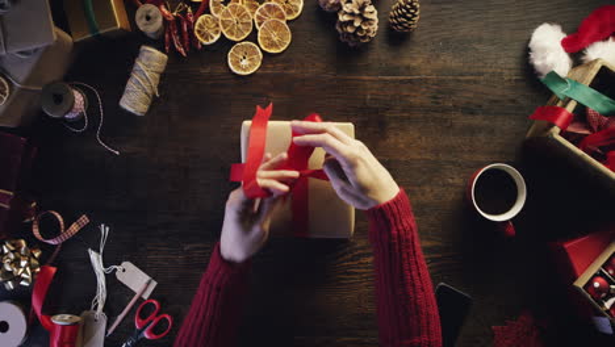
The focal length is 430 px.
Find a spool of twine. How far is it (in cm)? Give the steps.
Position in the image: (72, 107)
Edges: (45, 86), (118, 153)
Span in pixels = √((118 - 45)² + (153 - 86)²) = 99 px
Real span ≈ 16.0 cm
Distance = focal length · real span / span in pixels = 430 · 16.0 / 99 = 69.5 cm
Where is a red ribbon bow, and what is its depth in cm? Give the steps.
Position in the image: (292, 163)
Edges: (254, 115), (306, 234)
Span in pixels = √((306 - 254)² + (234 - 115)²) = 130 px
Real span ≈ 17.2 cm
Distance = focal length · real span / span in pixels = 430 · 17.2 / 130 = 56.9 cm
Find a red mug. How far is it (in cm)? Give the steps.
Position in the image: (514, 204)
Edges: (490, 164), (511, 235)
Span in pixels = √((511 - 490)² + (235 - 164)²) = 74 px
Real span ≈ 12.0 cm
Distance = focal length · real span / span in pixels = 430 · 12.0 / 74 = 69.7 cm
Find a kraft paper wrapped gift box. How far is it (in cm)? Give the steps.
Position in the image: (318, 189)
Edges: (268, 122), (337, 237)
Span in pixels = √((337 - 268)² + (237 - 122)²) = 134 px
Real span ≈ 20.8 cm
Distance = focal length · real span / span in pixels = 430 · 20.8 / 134 = 66.7 cm
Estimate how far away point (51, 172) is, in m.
0.747
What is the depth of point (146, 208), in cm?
74.5
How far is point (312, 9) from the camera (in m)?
0.763
